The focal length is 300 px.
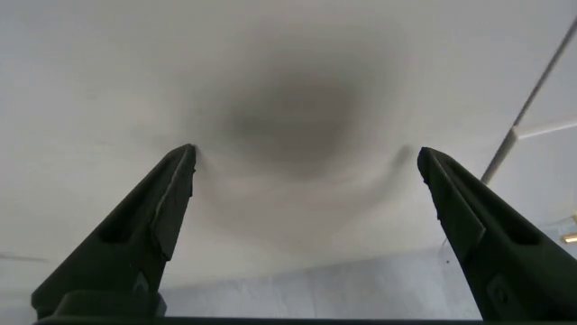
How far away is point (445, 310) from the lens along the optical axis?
0.569 metres

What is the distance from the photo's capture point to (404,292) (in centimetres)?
60.6

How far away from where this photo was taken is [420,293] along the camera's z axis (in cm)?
59.4
